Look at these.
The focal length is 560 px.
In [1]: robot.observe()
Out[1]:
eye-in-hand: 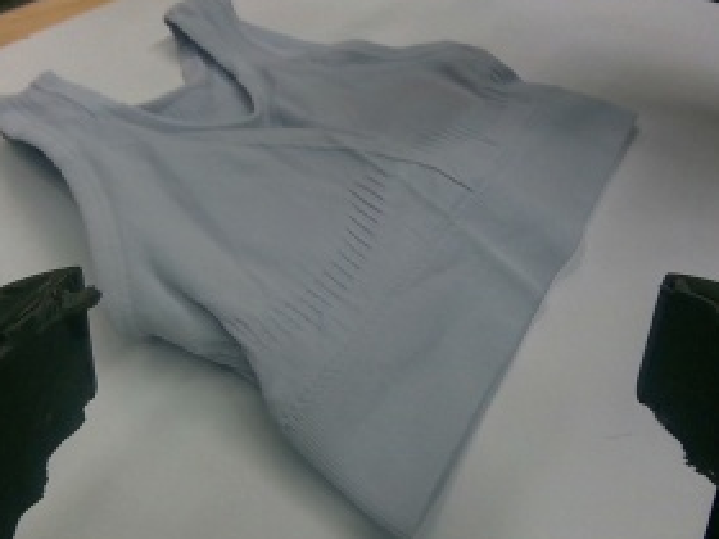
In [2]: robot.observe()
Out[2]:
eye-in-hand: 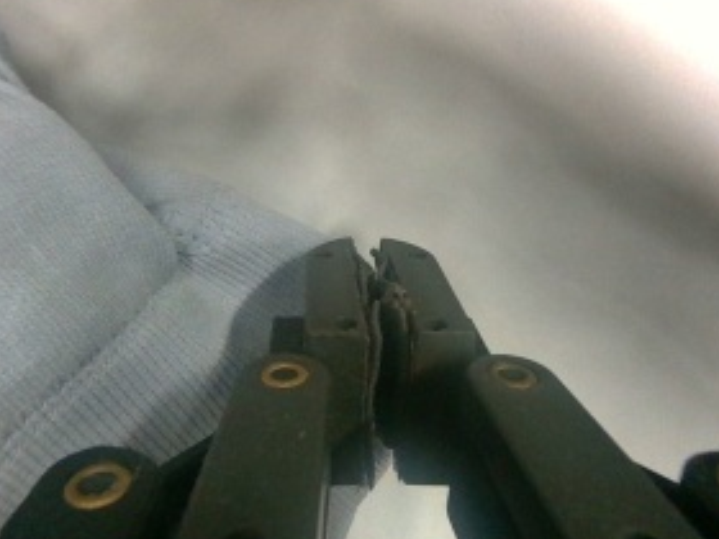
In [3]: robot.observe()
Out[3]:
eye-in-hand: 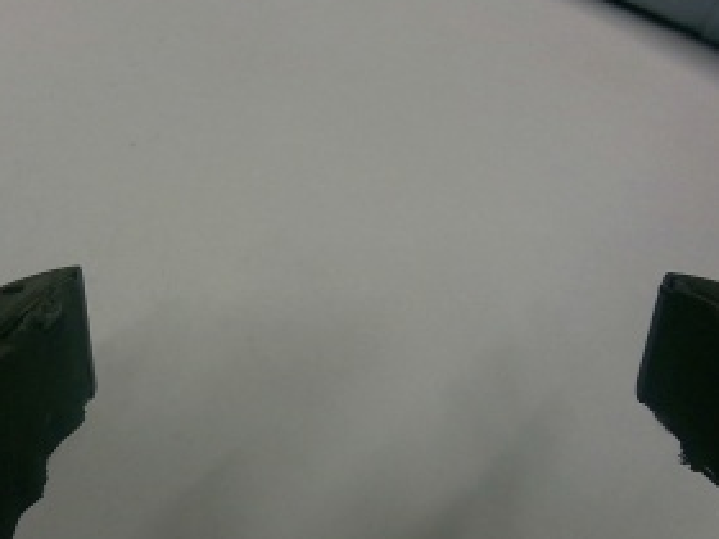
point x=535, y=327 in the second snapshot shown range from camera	14.1 cm.
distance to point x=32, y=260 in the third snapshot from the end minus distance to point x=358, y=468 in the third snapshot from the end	6.6 cm.
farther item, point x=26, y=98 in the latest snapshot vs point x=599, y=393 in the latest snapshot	Point x=26, y=98 in the latest snapshot.
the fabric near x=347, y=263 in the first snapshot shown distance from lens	24.2 cm.
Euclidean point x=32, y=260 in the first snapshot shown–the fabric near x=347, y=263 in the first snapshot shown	15.9 cm.
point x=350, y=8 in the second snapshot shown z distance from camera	16.1 cm.
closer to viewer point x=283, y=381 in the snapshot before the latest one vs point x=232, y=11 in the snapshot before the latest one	Point x=283, y=381 in the snapshot before the latest one.
